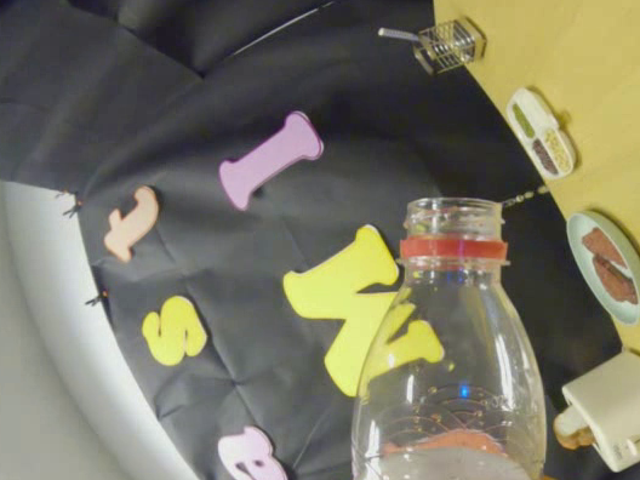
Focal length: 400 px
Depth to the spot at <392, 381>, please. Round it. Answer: 10 centimetres
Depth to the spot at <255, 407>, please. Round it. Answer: 103 centimetres
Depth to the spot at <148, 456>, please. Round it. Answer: 183 centimetres
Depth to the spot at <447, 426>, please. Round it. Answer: 8 centimetres
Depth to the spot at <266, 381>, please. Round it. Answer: 101 centimetres
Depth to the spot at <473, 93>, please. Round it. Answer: 81 centimetres
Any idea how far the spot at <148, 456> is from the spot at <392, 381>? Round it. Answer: 242 centimetres
